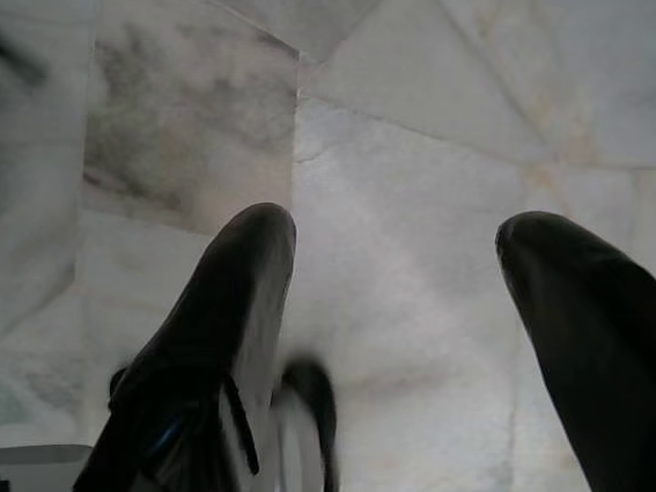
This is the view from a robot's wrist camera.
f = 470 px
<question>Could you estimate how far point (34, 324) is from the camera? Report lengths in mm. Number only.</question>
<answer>658</answer>
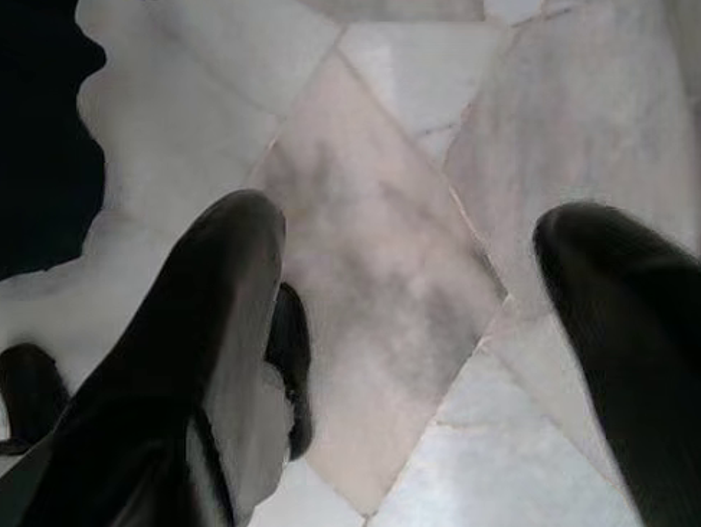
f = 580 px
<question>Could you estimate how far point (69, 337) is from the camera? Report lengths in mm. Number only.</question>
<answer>641</answer>
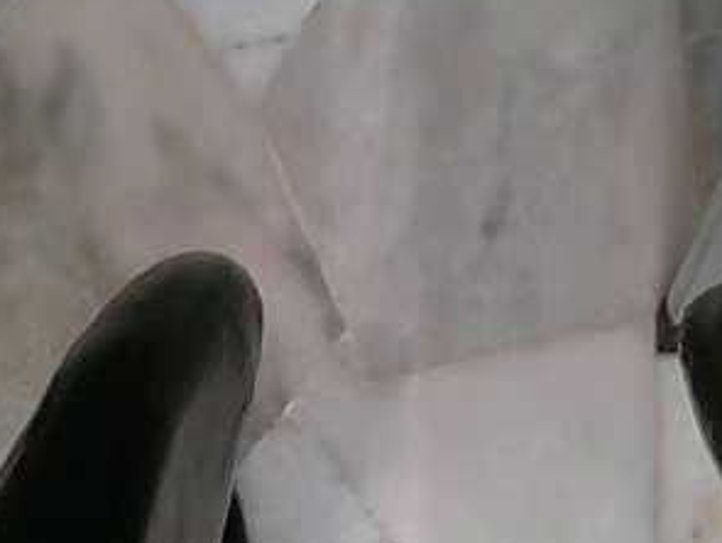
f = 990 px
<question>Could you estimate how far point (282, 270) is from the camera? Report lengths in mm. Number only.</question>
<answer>633</answer>
